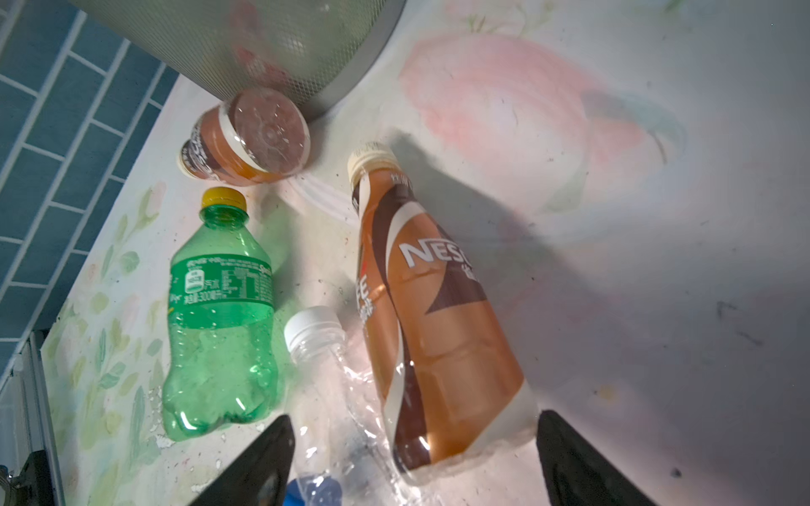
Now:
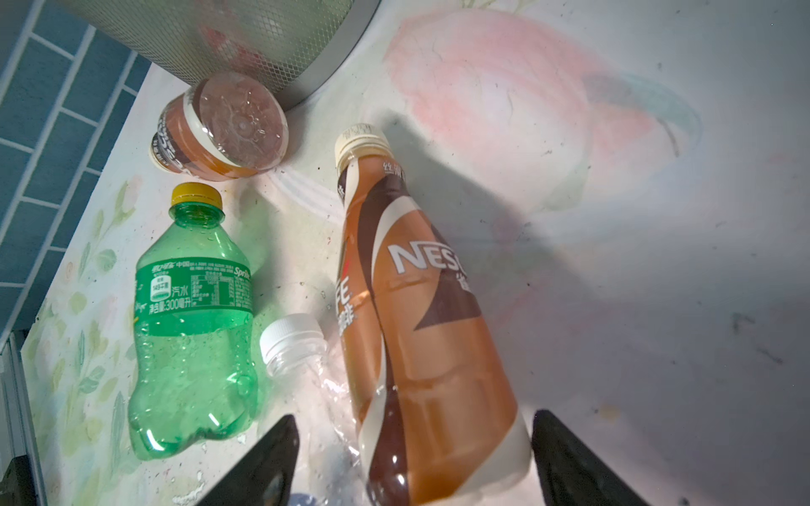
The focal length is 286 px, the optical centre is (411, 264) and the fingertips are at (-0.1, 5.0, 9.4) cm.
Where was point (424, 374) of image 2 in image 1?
[437, 350]
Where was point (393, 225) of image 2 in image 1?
[403, 226]
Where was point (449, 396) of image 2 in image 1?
[460, 368]
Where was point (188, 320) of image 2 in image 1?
[219, 311]
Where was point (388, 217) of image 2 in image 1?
[398, 220]
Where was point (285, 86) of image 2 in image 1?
[307, 100]
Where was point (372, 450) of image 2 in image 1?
[395, 418]
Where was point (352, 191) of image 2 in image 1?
[365, 200]
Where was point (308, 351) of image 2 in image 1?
[329, 340]
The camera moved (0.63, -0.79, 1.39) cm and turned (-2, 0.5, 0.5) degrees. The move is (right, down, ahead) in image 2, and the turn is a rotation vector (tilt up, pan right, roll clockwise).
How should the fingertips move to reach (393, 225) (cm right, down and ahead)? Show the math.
In image 1: (403, 226)
Lens distortion: small
Corrected for the turn = (403, 226) rotated by (2, -0.5, -0.5) degrees = (400, 216)
Parallax in y = 216 − 225 = -9 px, too small to triangulate
Depth ≈ 10.6 cm
Right of the camera = (x − centre x) × depth ÷ focal length = (393 − 411) × 10.6 ÷ 286 = -0.7 cm
Down from the camera = (y − centre y) × depth ÷ focal length = (225 − 264) × 10.6 ÷ 286 = -1.4 cm
Offset = (right, down, depth) − fingertips = (-0.7, -1.4, 10.6) − (-0.1, 5.0, 9.4) = (-0.6, -6.4, 1.2) cm
Would closing now pinch that exact spot? no
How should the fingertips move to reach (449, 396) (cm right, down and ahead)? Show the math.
In image 1: (460, 368)
Lens distortion: small
Corrected for the turn = (460, 368) rotated by (2, -0.5, -0.5) degrees = (458, 356)
Parallax in y = 356 − 396 = -40 px
Pixels from centre = 356 − 264 = 92 px
Depth = (focal length × move down − pixels from centre × move ahead) ÷ parallax = (286 × (-0.79) − 92 × 1.39) ÷ (-40) = (-225.94 − 127.88) ÷ (-40) = -353.82 ÷ (-40) = 8.8 cm
Right of the camera ≈ 1.2 cm
Down from the camera ≈ 3.8 cm
Offset = (right, down, depth) − fingertips = (1.2, 3.8, 8.8) − (-0.1, 5.0, 9.4) = (1.3, -1.2, -0.6) cm
Would closing now pinch that exact spot? maybe
